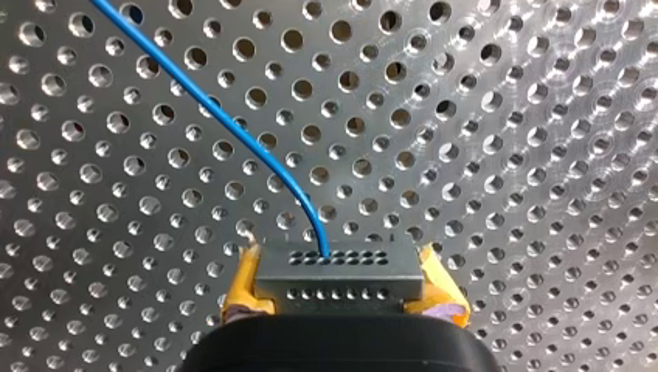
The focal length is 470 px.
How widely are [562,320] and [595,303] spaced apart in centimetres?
1.9

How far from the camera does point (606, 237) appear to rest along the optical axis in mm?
241

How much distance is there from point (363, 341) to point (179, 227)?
16.3cm

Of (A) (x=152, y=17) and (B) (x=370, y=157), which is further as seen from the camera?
(B) (x=370, y=157)

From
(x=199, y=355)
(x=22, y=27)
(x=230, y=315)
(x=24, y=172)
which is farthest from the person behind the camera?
(x=24, y=172)

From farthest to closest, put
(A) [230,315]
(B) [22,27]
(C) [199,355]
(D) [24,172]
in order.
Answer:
(D) [24,172] > (B) [22,27] > (A) [230,315] > (C) [199,355]

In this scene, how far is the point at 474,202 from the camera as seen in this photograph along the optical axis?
0.231 metres

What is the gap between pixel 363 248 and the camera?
0.437 feet

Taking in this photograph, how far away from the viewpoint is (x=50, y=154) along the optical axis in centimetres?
20.7

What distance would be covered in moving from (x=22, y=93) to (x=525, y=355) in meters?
0.286

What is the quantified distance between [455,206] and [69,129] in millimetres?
180

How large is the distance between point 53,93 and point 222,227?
0.298 feet

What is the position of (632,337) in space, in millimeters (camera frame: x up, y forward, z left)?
(-80, 269, -173)

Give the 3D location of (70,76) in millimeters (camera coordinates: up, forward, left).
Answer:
(50, 193, 107)

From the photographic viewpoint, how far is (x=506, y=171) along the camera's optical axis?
221 mm

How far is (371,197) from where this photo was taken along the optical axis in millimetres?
223

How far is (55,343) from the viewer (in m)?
0.250

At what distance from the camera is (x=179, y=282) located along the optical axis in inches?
9.38

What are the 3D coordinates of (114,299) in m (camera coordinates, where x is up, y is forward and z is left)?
(-0.052, 0.241, 0.111)

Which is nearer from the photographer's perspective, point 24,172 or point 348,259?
point 348,259

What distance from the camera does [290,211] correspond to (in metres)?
0.224

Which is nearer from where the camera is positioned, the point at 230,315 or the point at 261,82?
the point at 230,315
